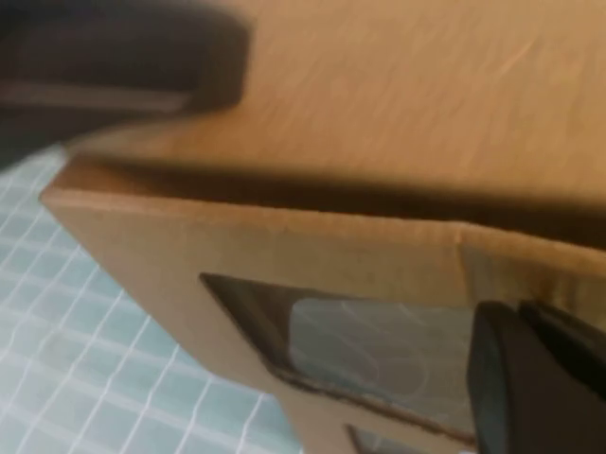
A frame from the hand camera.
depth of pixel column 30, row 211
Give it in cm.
73.2 cm
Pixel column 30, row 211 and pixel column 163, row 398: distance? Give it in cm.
37.9 cm
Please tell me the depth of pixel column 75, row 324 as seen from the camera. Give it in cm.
57.0 cm
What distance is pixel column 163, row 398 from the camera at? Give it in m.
0.477 m
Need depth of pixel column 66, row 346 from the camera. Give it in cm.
55.6 cm
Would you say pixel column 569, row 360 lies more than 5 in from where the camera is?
Nope
